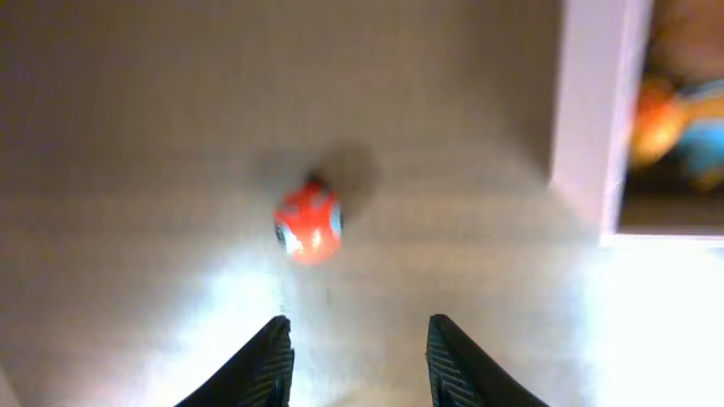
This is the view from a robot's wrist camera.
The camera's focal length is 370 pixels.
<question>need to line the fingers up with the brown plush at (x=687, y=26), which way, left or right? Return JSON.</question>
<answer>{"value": "right"}</answer>
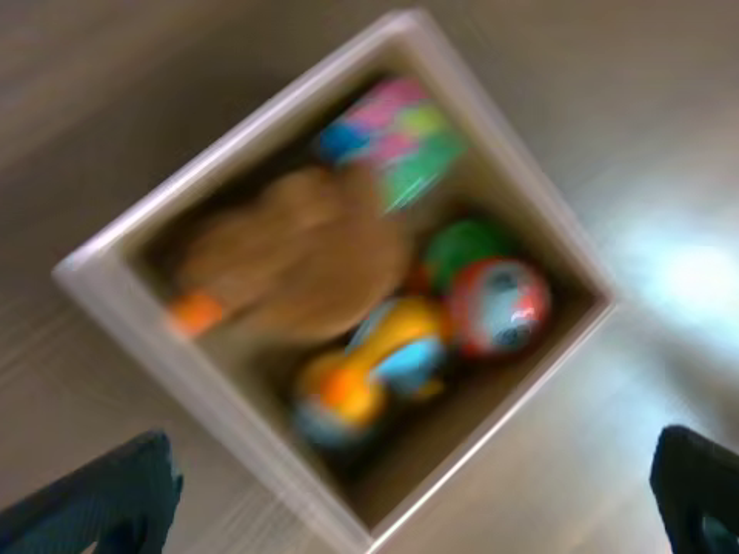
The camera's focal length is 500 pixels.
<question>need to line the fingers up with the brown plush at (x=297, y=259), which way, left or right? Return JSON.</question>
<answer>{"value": "left"}</answer>
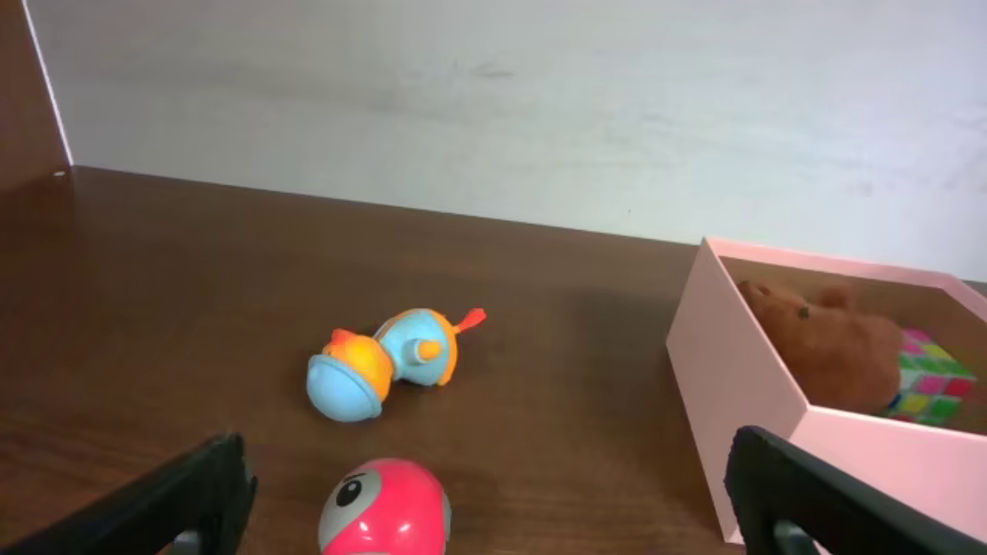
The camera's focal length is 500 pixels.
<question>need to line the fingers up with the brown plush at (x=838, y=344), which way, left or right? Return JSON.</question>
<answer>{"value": "right"}</answer>
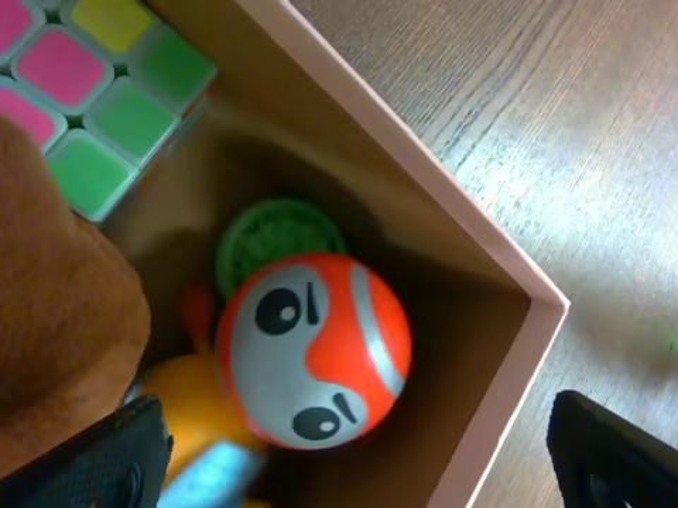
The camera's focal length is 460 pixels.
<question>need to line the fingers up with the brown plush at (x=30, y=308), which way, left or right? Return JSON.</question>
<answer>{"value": "left"}</answer>
